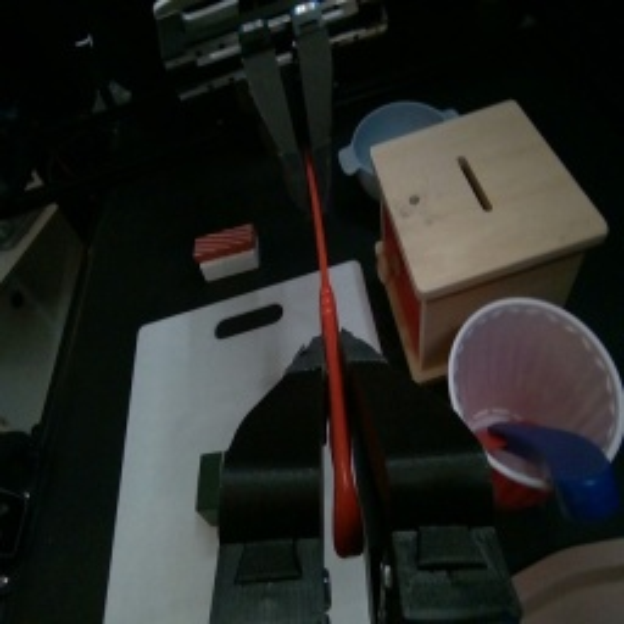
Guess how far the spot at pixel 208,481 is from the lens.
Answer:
Roughly 331 millimeters.
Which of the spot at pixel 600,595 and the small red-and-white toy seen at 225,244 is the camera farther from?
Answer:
The small red-and-white toy seen at 225,244.
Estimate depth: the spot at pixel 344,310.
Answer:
Roughly 428 millimeters.
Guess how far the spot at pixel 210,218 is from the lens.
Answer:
Roughly 541 millimeters.
